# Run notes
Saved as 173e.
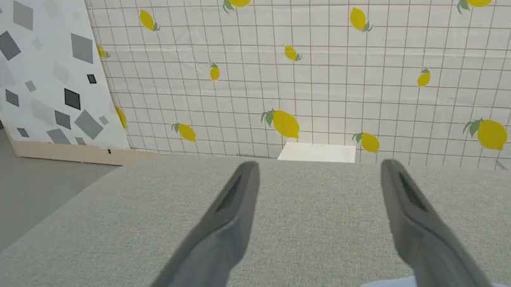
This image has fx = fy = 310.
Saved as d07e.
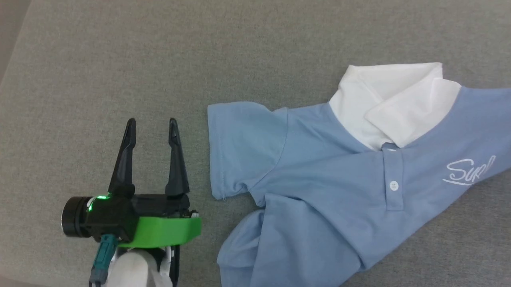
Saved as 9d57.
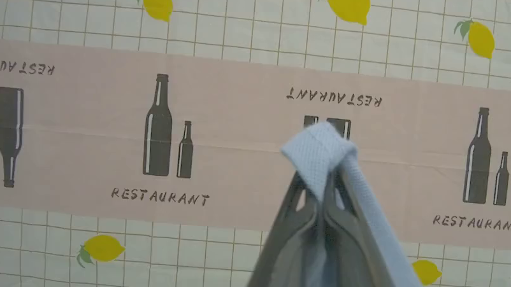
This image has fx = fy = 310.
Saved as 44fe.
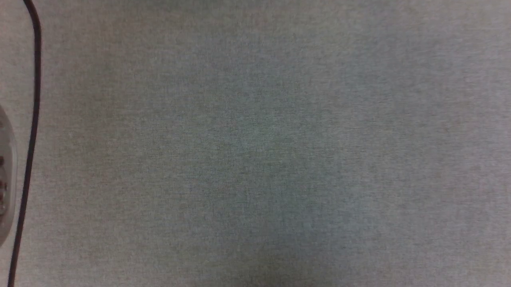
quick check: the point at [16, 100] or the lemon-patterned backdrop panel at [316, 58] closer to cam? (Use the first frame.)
The lemon-patterned backdrop panel at [316, 58] is nearer the lens.
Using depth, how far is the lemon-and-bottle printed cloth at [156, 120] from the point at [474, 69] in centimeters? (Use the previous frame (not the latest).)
roughly 57.6 centimetres
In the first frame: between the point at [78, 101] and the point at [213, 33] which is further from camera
The point at [78, 101], I'd say.
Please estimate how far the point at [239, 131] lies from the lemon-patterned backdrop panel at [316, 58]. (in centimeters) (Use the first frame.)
Somewhere around 33.3 centimetres.
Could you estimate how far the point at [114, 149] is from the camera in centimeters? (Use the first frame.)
I'd estimate 119.7 centimetres.
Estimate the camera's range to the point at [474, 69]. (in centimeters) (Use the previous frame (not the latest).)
Roughly 50.9 centimetres.
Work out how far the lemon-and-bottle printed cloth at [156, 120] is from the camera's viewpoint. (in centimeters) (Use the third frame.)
Approximately 58.0 centimetres.
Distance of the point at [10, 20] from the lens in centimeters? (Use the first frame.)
Somewhere near 107.0 centimetres.
